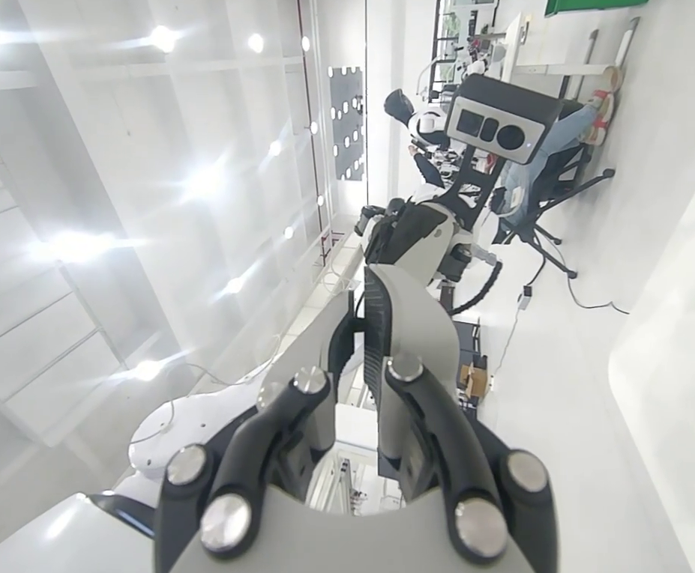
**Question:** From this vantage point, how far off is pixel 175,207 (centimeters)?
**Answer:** It's about 433.0 centimeters away.

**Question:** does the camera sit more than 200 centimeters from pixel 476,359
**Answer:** Yes.

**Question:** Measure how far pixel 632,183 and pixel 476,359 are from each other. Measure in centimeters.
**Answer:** Best guess: 346.3 centimeters.

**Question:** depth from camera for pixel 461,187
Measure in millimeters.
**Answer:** About 290 millimeters from the camera.

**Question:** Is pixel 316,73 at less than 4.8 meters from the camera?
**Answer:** No.

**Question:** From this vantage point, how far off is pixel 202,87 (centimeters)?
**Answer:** That's 443.6 centimeters.

